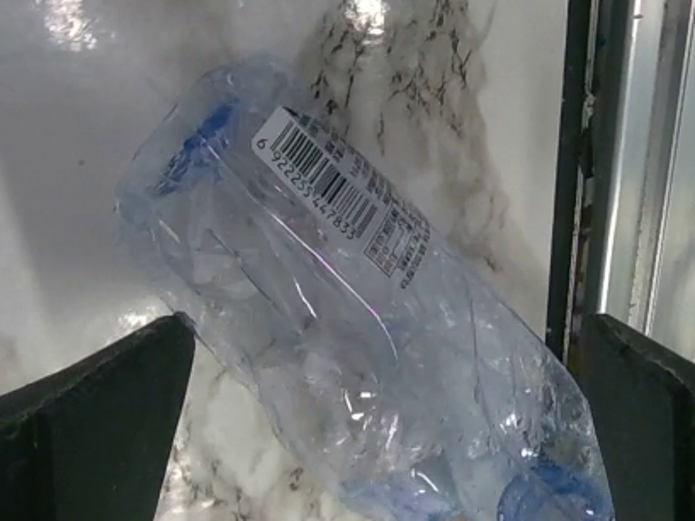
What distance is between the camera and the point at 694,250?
0.648 feet

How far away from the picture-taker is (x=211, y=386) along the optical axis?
181mm

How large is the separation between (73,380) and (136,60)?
0.234 ft

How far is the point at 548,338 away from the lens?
0.208 metres

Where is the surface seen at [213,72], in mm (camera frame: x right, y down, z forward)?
(-30, -42, 150)

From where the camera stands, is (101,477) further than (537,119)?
No

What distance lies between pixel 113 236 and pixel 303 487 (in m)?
0.094

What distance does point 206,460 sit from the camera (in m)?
0.190

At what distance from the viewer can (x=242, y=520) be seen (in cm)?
20.1

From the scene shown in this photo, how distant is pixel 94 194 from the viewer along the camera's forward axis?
15.5 cm

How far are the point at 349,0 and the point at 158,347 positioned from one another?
86 mm

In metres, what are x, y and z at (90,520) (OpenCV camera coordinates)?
(-0.040, 0.041, 0.109)

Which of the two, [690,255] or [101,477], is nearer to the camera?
[101,477]

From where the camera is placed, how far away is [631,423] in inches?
4.49

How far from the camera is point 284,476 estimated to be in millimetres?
198

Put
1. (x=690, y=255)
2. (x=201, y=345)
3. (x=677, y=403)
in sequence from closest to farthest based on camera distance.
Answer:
(x=677, y=403) < (x=201, y=345) < (x=690, y=255)

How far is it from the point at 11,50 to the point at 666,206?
0.567 ft
